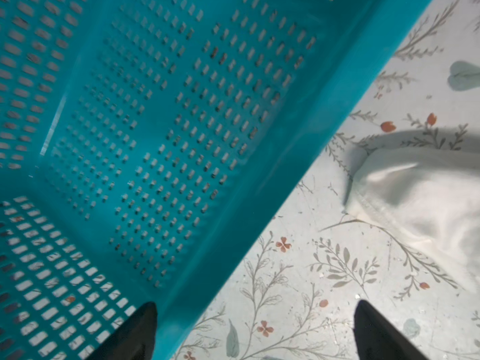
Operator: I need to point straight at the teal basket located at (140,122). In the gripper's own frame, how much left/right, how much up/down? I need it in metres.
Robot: The gripper should go 0.103 metres to the left and 0.041 metres up.
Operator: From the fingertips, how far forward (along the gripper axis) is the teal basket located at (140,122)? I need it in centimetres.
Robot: Estimated 15.5 centimetres.
